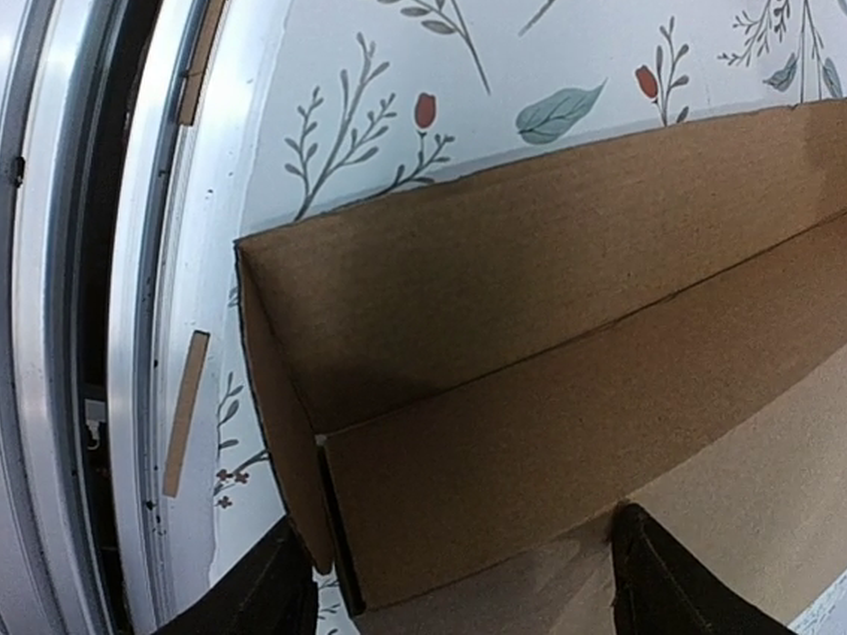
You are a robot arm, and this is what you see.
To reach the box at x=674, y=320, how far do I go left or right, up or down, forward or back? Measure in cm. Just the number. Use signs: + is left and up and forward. -6.5, +1.4, +6.2
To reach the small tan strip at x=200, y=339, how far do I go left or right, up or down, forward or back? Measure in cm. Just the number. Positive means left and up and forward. +7.3, +1.6, +4.8
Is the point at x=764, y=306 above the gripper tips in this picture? yes
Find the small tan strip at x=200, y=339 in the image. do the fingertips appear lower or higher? lower
